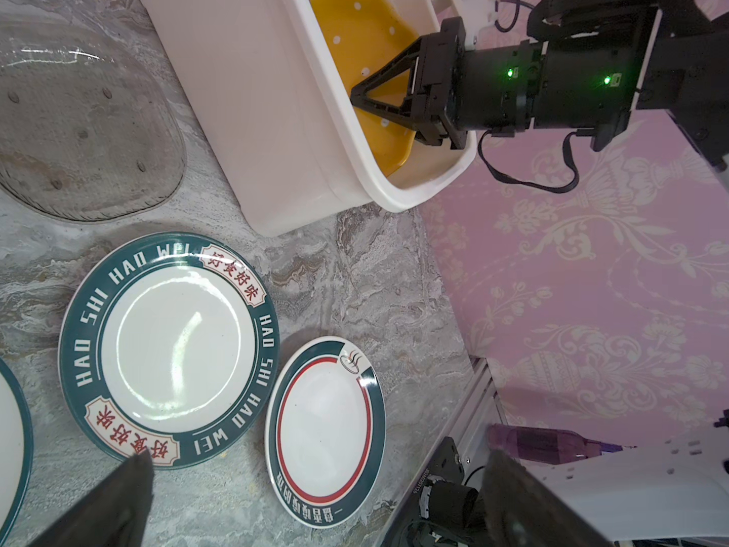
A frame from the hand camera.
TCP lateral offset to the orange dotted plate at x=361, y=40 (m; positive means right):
0.043
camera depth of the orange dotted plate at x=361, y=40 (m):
0.331
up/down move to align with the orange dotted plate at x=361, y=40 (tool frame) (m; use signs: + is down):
-0.130
